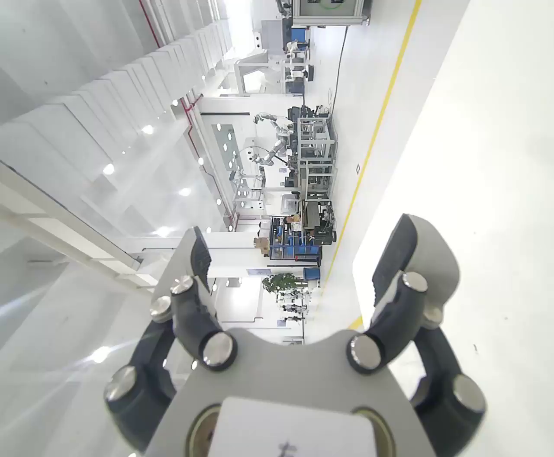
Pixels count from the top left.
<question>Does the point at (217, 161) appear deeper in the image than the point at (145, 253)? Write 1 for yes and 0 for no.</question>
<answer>1</answer>
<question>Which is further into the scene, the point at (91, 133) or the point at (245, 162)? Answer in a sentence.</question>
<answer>The point at (245, 162) lies farther out.</answer>
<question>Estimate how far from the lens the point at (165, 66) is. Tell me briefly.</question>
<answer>4.35 meters.</answer>
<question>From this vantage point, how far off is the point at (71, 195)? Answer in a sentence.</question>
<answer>It's roughly 2.76 meters from the lens.</answer>
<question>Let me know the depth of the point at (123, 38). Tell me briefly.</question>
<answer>Around 4.16 meters.</answer>
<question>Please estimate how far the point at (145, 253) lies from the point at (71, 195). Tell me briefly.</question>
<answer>Around 2.19 meters, point to point.</answer>
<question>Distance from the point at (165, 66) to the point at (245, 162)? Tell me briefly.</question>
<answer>Looks like 2.67 meters.</answer>
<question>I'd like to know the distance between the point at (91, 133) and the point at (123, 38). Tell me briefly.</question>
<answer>Around 2.85 meters.</answer>
